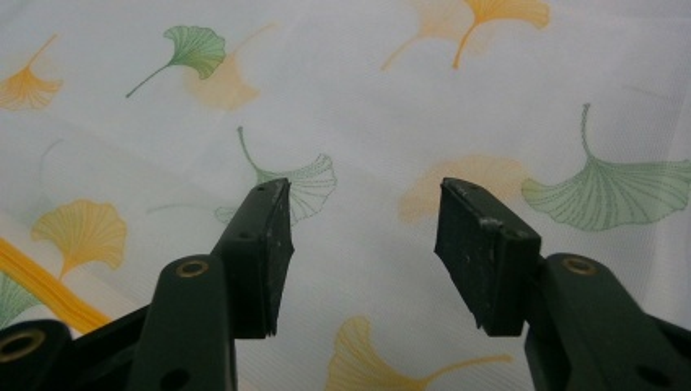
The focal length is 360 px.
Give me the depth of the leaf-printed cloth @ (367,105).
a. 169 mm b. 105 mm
a
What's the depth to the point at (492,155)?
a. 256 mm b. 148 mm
b
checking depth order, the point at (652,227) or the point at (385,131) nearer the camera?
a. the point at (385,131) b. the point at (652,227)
b
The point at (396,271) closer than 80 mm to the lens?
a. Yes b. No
b
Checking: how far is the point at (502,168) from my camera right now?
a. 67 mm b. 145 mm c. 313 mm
b
